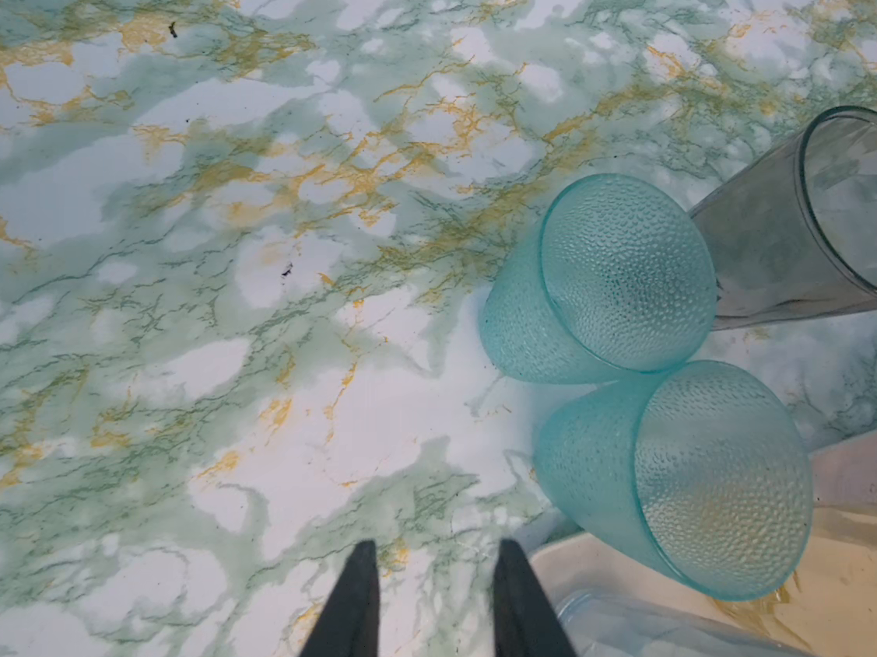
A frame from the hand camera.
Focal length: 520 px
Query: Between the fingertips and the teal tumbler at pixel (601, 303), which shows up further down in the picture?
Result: The fingertips
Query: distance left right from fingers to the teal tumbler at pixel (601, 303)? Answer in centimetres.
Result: Right: 6.7 cm
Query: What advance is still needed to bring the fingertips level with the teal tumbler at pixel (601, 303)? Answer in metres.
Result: ~0.115 m
